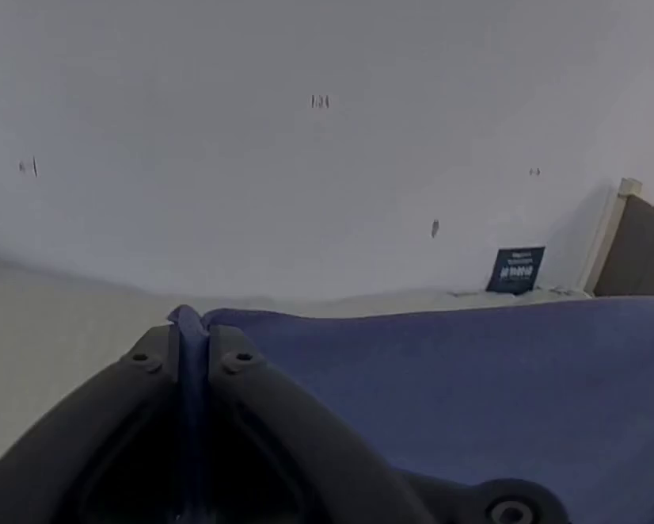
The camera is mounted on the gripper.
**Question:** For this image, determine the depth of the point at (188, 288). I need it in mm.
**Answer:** 1052 millimetres

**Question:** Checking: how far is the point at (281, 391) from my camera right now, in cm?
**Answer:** 8.9 centimetres

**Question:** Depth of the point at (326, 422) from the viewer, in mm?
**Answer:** 81 millimetres

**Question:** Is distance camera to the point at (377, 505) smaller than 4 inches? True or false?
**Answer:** true

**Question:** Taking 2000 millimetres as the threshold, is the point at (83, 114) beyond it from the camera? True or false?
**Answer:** false

